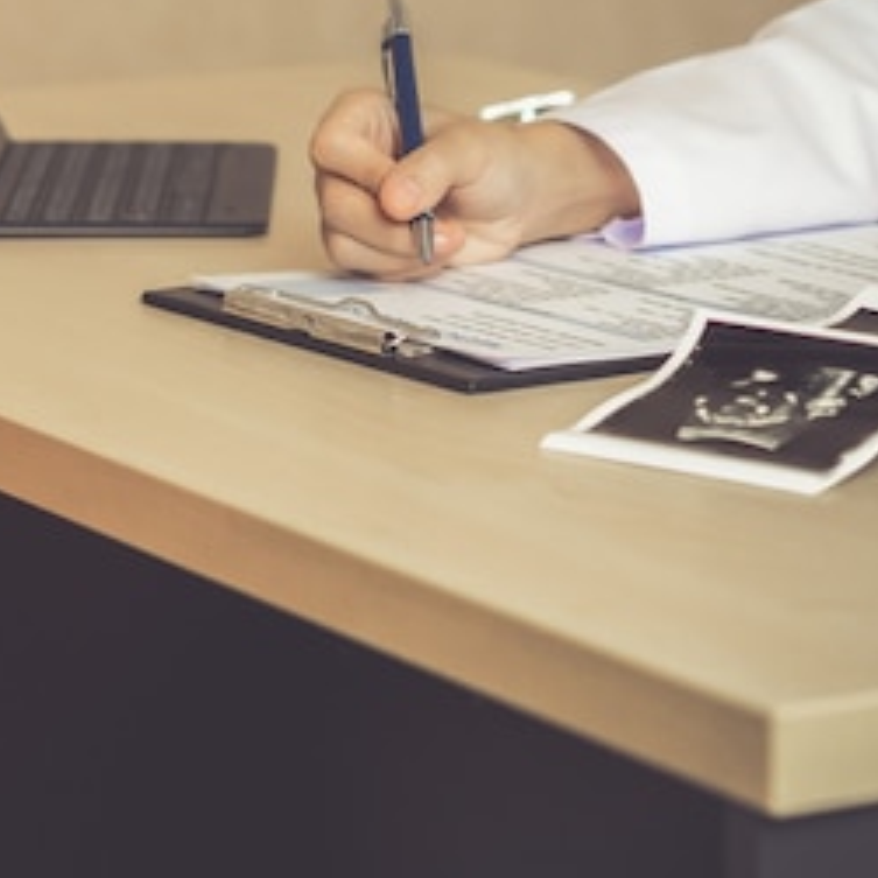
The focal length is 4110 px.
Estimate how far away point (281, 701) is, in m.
2.020
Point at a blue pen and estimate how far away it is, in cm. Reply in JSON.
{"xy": [407, 106], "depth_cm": 187.2}
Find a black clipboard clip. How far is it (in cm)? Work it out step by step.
Location: (330, 320)
Edges: (225, 295), (428, 344)
Size in the image = √((428 - 225)² + (344 - 295)²) = 209 px
Real size ≈ 8.9 cm
Depth = focal length × real size / size in the image = 4110 × 8.9 / 209 = 175.0 cm
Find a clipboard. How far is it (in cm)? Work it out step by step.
Location: (365, 337)
Edges: (141, 295), (652, 365)
Size in the image = √((652 - 141)² + (365 - 295)²) = 516 px
Real size ≈ 22.1 cm
Depth = focal length × real size / size in the image = 4110 × 22.1 / 516 = 176.0 cm
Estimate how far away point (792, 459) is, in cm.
154.4
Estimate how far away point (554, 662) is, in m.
1.401
